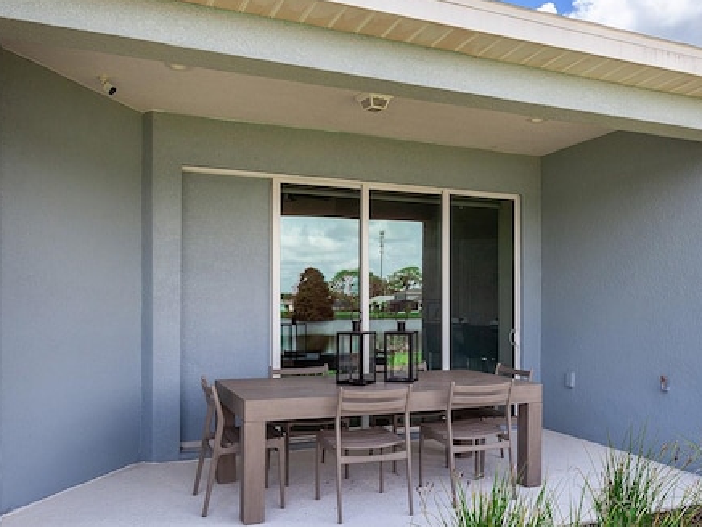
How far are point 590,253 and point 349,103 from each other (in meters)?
2.95

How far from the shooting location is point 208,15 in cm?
317

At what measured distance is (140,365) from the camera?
537 centimetres

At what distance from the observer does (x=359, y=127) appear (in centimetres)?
601

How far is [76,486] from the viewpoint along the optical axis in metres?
4.60

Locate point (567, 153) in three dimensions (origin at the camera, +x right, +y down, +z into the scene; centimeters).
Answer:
(235, -118, 663)

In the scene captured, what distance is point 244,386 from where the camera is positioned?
4501 millimetres

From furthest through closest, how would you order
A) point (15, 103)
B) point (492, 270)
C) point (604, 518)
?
point (492, 270), point (15, 103), point (604, 518)

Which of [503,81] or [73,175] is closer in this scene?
[503,81]

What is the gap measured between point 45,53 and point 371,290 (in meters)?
3.45

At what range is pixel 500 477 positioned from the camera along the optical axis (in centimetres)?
461

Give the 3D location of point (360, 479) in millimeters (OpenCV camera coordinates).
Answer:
(77, 1716, 4735)

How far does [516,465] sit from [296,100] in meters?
3.44

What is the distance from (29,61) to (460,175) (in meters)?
4.07

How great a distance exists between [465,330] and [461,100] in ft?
10.9

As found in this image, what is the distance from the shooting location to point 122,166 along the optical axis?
17.5 feet

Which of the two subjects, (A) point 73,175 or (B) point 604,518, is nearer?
(B) point 604,518

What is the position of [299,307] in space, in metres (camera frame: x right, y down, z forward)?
(-0.50, 0.44, 6.05)

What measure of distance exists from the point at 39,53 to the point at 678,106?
14.6 ft

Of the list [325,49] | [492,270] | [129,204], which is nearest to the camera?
[325,49]

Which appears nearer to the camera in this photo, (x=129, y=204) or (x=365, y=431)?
(x=365, y=431)

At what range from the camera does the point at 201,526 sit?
371cm

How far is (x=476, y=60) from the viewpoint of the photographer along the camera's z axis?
3.77m
